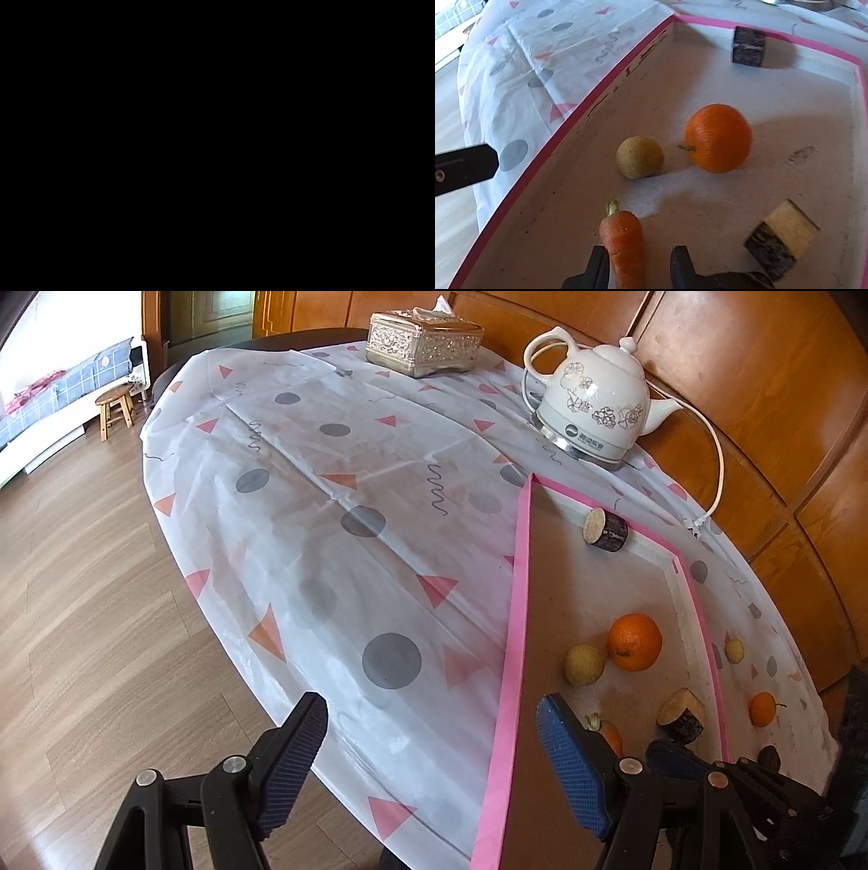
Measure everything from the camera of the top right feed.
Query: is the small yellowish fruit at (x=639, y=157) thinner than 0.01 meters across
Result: Nope
